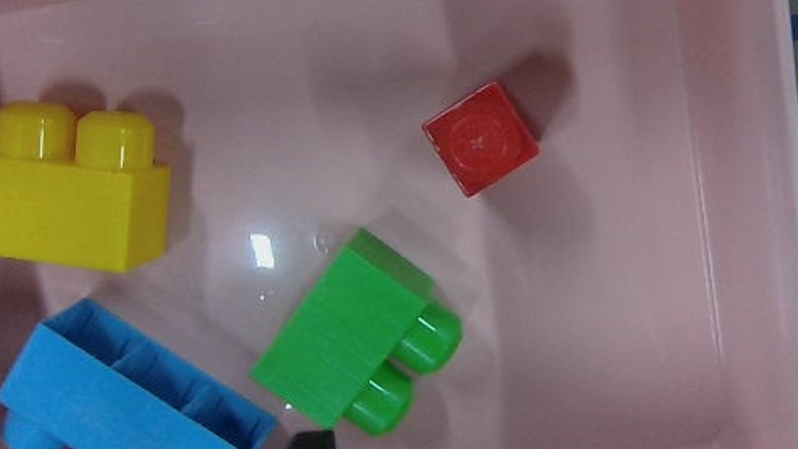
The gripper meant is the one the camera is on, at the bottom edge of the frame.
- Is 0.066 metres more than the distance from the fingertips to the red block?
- no
